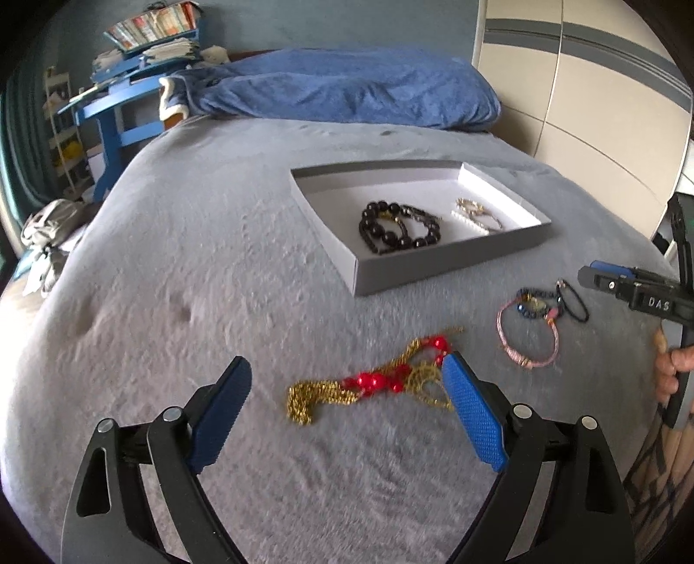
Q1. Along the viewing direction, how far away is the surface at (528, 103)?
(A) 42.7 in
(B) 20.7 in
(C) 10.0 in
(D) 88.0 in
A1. (A)

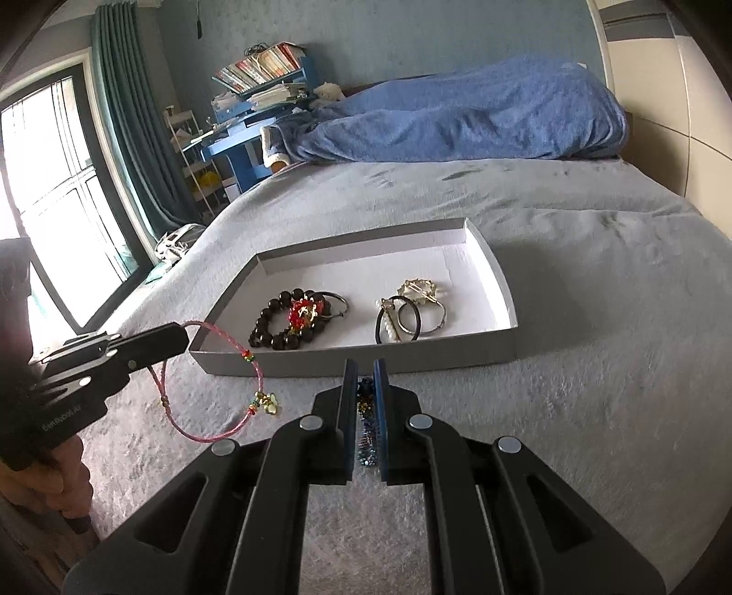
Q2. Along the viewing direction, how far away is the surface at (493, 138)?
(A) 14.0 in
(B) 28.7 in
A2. (B)

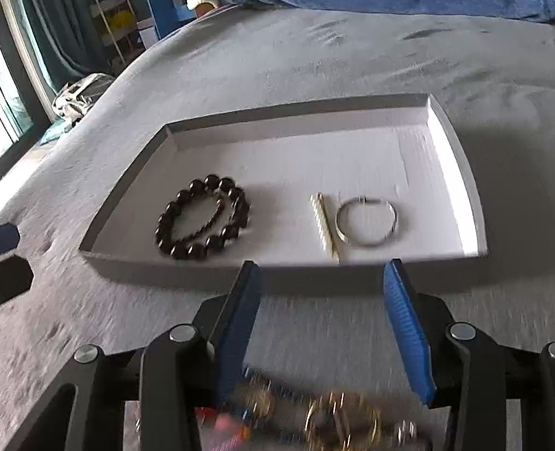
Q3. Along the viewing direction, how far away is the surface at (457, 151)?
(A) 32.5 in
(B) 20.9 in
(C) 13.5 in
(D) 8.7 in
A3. (D)

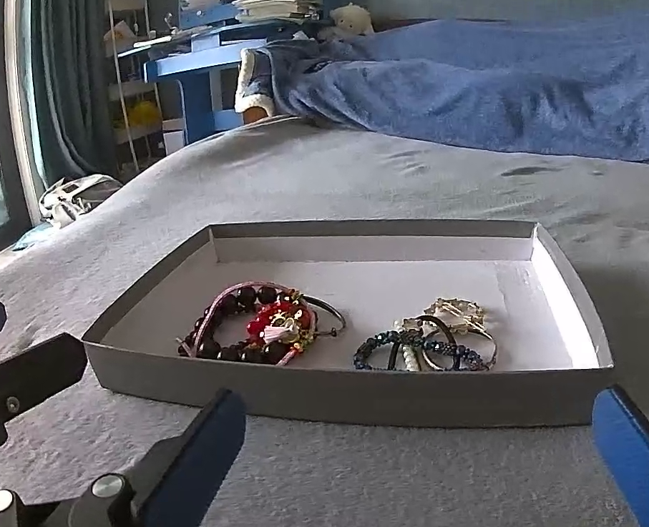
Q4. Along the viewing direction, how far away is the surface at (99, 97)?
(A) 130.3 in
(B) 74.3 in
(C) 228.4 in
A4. (B)

